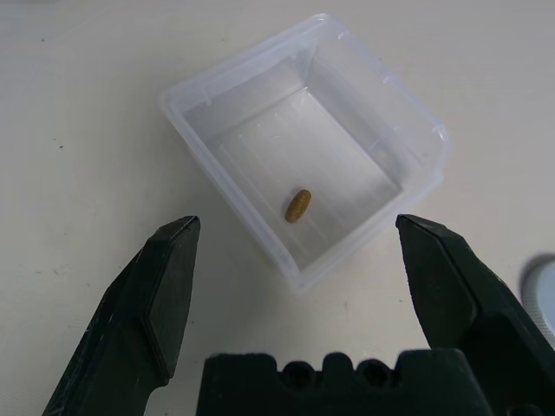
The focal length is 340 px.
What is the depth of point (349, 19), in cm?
24.5
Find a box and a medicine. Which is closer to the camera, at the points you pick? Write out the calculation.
Box: pixel (259, 103), depth ≈ 21.0 cm
Medicine: pixel (298, 205), depth ≈ 18.4 cm
Comparison: 18.4 < 21.0
Closer: medicine
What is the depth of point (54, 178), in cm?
18.1
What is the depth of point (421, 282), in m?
0.102
